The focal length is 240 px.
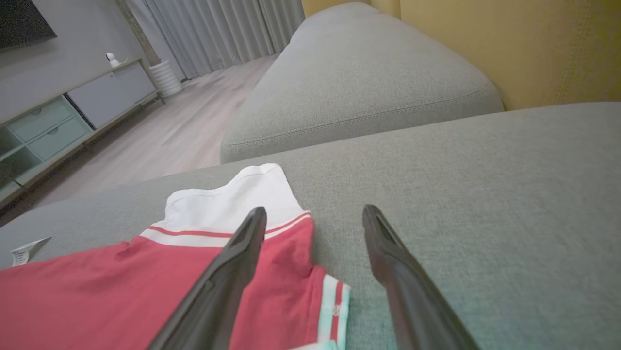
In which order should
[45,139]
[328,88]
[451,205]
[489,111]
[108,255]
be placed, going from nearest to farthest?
[451,205], [108,255], [489,111], [328,88], [45,139]

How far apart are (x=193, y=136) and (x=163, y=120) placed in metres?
0.817

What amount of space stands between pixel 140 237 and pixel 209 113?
6.256 feet

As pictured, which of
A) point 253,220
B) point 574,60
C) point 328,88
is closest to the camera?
point 253,220

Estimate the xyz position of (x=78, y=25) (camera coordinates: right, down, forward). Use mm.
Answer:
(-2139, -1564, 2069)

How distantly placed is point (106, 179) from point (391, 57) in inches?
67.99

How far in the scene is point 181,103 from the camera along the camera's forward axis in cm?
245.6

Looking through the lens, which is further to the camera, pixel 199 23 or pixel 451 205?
pixel 199 23

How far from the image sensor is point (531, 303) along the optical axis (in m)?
0.114

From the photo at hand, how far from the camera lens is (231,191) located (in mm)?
241

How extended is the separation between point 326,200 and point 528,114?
252mm

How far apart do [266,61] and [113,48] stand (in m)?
1.594

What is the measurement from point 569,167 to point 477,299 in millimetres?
141

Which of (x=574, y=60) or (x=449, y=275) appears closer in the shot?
(x=449, y=275)

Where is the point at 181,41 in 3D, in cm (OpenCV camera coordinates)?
(-170.9, -203.4, 311.4)

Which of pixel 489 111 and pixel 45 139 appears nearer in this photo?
pixel 489 111

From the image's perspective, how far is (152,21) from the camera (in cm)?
292.0

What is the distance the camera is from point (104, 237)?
255 mm

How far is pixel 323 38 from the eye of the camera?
35.81 inches

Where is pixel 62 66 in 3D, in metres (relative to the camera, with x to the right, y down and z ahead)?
(-2.111, -1.092, 1.922)

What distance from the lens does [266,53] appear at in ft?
10.415

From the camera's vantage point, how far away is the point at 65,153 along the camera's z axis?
5.431 ft

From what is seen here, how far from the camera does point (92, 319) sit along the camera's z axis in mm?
162
